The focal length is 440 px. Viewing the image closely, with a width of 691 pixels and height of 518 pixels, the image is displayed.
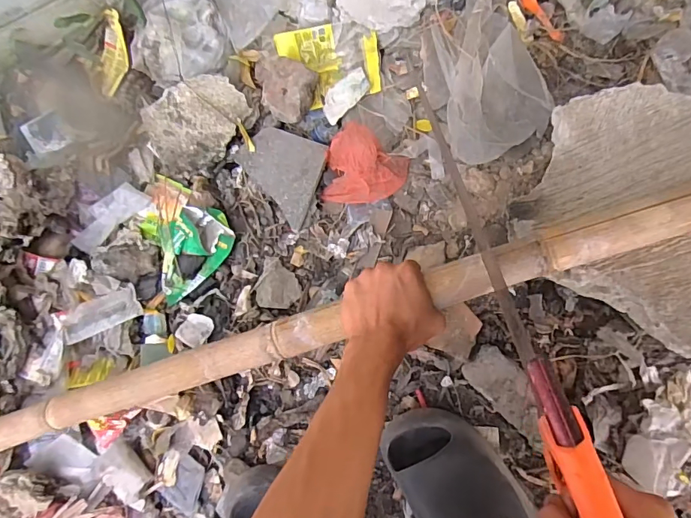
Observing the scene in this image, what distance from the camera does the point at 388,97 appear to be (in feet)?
2.072

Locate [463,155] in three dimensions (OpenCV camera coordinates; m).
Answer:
(0.160, -0.139, 0.590)

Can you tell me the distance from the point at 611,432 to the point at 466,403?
0.167 metres

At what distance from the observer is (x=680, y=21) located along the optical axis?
0.539 metres

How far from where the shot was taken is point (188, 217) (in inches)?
27.11

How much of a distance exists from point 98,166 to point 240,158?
0.780 feet

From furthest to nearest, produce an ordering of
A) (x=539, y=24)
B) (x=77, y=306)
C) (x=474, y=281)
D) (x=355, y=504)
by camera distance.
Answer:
(x=77, y=306) → (x=539, y=24) → (x=474, y=281) → (x=355, y=504)

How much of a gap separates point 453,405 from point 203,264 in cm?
41.5

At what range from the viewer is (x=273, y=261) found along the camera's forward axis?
648mm

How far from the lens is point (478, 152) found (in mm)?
564

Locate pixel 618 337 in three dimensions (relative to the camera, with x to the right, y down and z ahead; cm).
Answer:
(32.4, 9.3, 50.8)

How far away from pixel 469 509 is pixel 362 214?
0.387 metres

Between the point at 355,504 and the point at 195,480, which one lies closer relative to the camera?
the point at 355,504

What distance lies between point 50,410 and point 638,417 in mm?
716

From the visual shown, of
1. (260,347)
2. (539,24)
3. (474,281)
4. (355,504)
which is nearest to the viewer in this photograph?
(355,504)

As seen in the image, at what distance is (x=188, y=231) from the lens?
0.691 m

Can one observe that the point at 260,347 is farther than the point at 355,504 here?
Yes

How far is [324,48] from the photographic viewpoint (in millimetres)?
663

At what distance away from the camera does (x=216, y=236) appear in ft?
2.231

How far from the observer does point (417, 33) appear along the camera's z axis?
0.632 meters

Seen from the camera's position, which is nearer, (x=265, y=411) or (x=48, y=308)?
(x=265, y=411)

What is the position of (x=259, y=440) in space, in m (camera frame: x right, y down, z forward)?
(-0.118, 0.251, 0.617)

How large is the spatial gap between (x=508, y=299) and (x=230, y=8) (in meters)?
0.599
